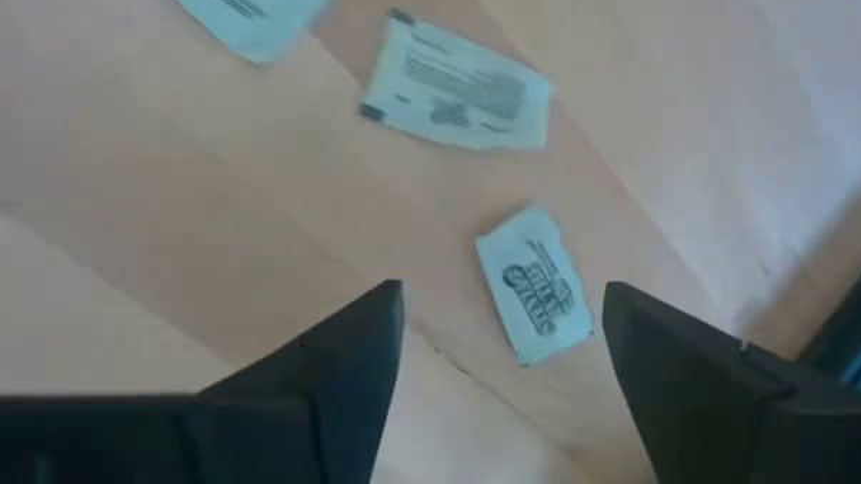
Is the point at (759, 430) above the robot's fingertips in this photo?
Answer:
No.
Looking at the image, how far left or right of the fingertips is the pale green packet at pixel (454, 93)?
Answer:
0.012 m left, approximately.
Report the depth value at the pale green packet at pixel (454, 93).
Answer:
0.145 m.
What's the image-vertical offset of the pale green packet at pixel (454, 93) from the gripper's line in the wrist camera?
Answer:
Looks like 0.044 m up.
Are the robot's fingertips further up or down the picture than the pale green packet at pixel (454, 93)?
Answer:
The robot's fingertips are further down in the picture.
